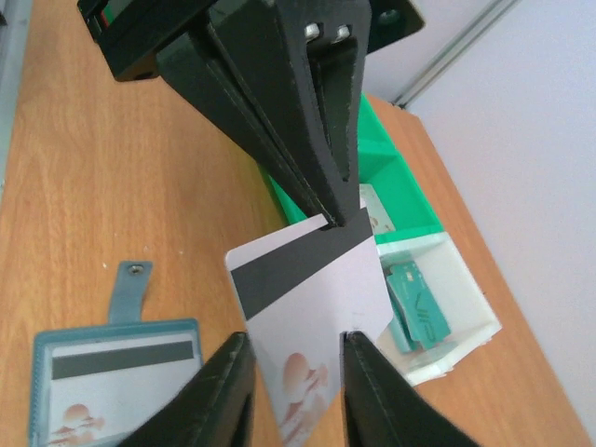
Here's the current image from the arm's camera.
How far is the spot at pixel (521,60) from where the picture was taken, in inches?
25.5 in.
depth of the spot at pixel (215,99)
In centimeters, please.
10.9 cm.
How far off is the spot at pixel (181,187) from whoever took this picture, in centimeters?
34.5 cm.
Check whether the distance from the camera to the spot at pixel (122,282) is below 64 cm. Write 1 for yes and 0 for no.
1
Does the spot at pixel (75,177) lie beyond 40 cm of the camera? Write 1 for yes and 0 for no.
0
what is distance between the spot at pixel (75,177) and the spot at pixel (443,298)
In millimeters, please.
396 mm.
